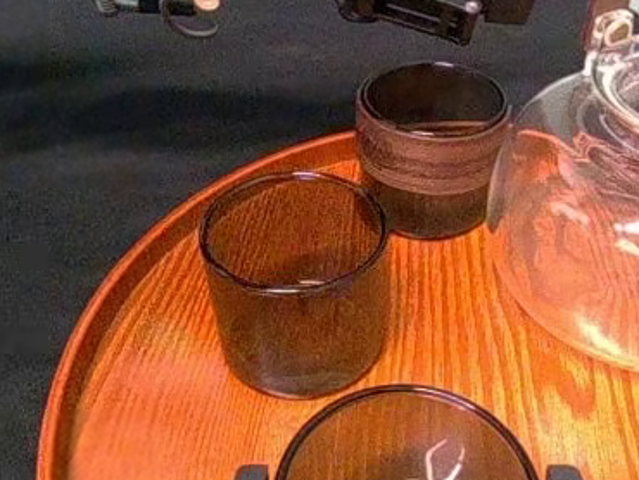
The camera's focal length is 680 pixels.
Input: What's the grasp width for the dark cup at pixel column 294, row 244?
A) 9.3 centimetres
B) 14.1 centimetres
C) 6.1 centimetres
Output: C) 6.1 centimetres
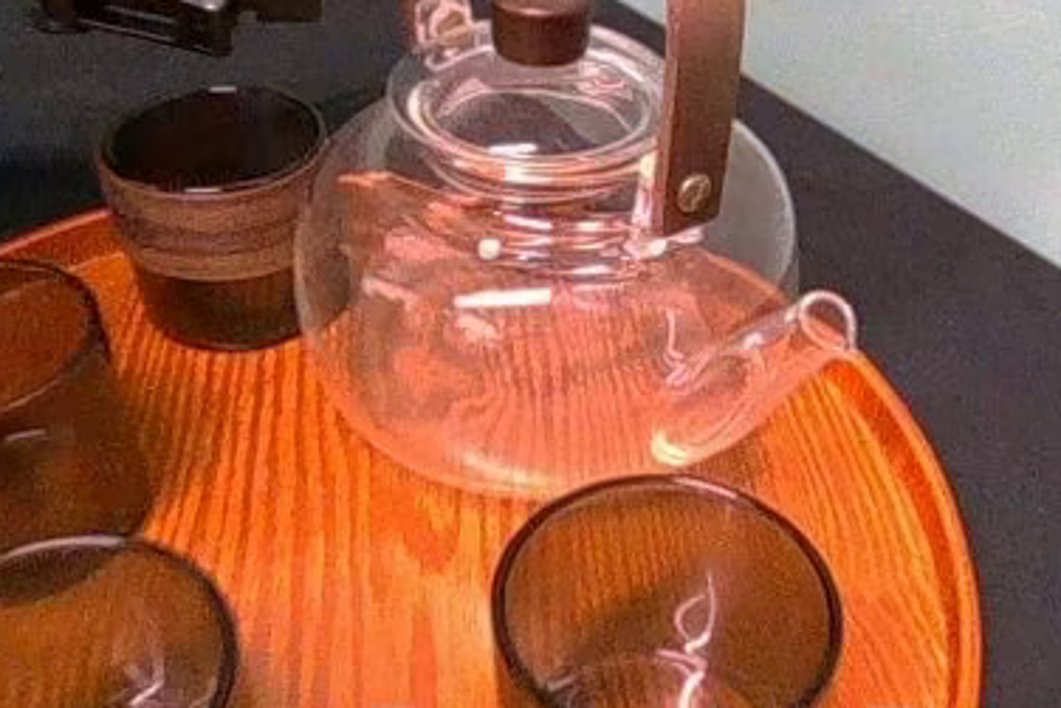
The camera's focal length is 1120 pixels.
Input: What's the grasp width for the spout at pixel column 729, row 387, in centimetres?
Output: 2.0 centimetres
